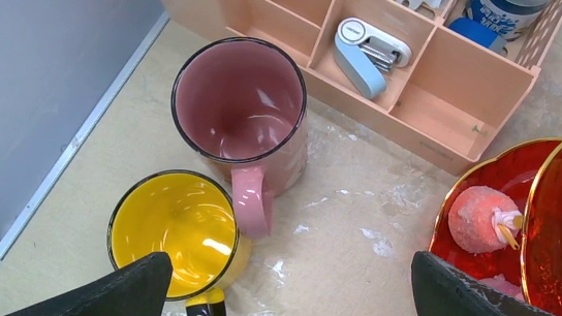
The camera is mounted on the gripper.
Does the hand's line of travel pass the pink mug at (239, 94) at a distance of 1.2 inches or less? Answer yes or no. No.
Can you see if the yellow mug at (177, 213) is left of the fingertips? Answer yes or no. Yes.
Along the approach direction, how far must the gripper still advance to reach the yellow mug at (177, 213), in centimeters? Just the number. 13.4
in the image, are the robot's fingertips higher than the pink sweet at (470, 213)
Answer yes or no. No.
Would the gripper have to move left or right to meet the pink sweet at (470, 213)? right
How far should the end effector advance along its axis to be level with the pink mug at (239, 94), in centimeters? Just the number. 19.2
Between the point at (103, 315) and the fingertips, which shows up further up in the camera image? The fingertips.
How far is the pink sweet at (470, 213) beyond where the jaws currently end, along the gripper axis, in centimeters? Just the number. 11.4
